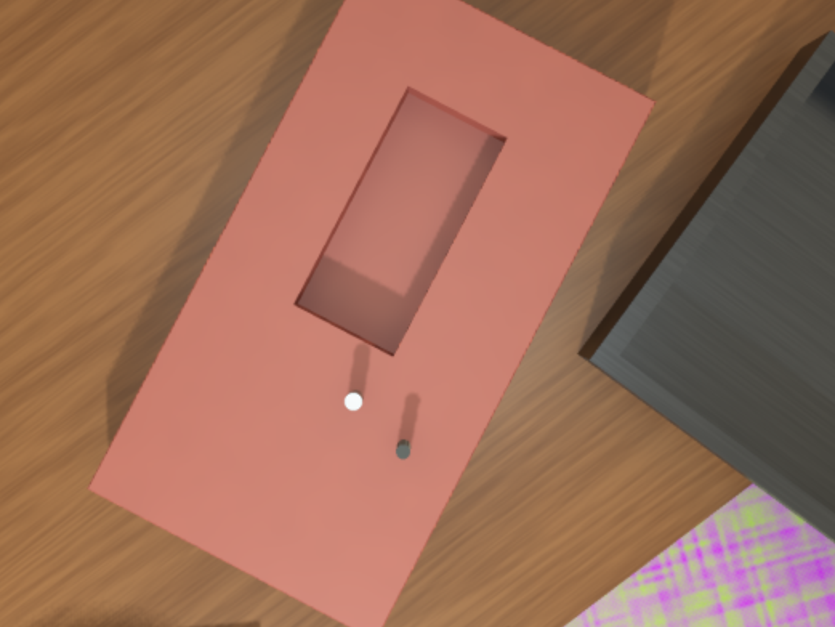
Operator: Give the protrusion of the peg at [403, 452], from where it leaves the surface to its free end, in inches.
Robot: 0.5 inches
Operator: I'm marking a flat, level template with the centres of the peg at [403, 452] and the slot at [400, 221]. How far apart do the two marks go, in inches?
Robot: 2.9 inches
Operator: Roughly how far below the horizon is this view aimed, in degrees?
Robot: 88 degrees
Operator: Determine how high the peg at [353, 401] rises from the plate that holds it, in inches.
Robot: 0.5 inches
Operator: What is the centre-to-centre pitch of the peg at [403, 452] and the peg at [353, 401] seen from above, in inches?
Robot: 0.9 inches
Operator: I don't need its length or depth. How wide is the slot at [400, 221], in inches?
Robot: 1.4 inches
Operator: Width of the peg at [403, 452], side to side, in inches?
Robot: 0.2 inches
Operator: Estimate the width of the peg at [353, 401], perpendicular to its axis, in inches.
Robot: 0.2 inches
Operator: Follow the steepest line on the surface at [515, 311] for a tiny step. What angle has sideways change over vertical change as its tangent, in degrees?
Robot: 90 degrees
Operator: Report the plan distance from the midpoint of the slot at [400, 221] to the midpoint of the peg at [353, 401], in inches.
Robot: 2.3 inches
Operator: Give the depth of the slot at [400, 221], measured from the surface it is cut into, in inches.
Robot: 0.6 inches
